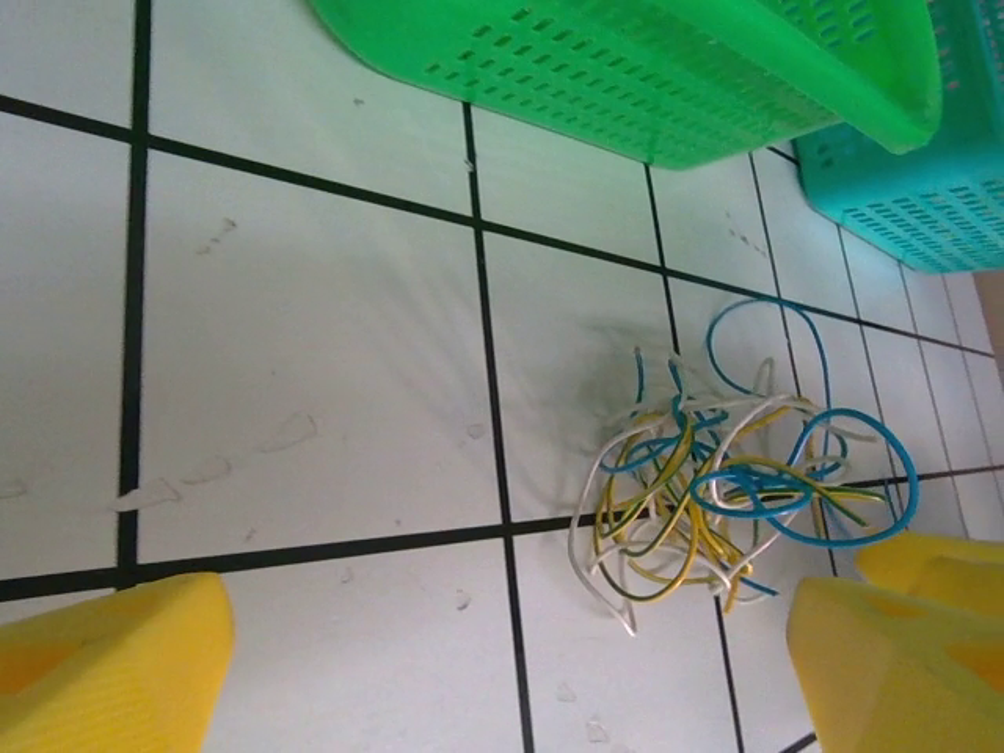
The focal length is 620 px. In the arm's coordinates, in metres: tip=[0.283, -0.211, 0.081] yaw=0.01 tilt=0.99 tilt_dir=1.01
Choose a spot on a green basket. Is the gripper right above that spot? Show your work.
Green basket: at (664, 82)
Spot straight below the gripper: (314, 597)
Gap right in the image ≈ 0.074 m
Gap up in the image ≈ 0.151 m
Image right, in the arm's axes = (cos(yaw), sin(yaw)) = (cos(0.01), sin(0.01)) = (1.000, 0.010)
Image up, in the arm's axes = (-sin(yaw), cos(yaw)) = (-0.010, 1.000)
Move = gap right × image right + gap up × image up = 0.074 × (1.000, 0.010) + 0.151 × (-0.010, 1.000) = (0.072, 0.152) m
New position = tip + move = (0.283, -0.211) + (0.072, 0.152) = (0.355, -0.059) m
Length of the move = √(0.072² + 0.152²) = 0.168 m
Lined up (within 0.02 m)? 0.168 ≥ 0.02, so no
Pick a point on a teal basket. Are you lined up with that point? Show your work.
Teal basket: at (929, 204)
Spot straight below the gripper: (314, 597)
Gap right in the image ≈ 0.312 m
Gap up in the image ≈ 0.206 m
Image right, in the arm's axes = (cos(yaw), sin(yaw)) = (cos(0.01), sin(0.01)) = (1.000, 0.010)
Image up, in the arm's axes = (-sin(yaw), cos(yaw)) = (-0.010, 1.000)
Move = gap right × image right + gap up × image up = 0.312 × (1.000, 0.010) + 0.206 × (-0.010, 1.000) = (0.310, 0.209) m
New position = tip + move = (0.283, -0.211) + (0.310, 0.209) = (0.593, -0.002) m
Length of the move = √(0.310² + 0.209²) = 0.374 m
Lined up (within 0.02 m)? 0.374 ≥ 0.02, so no
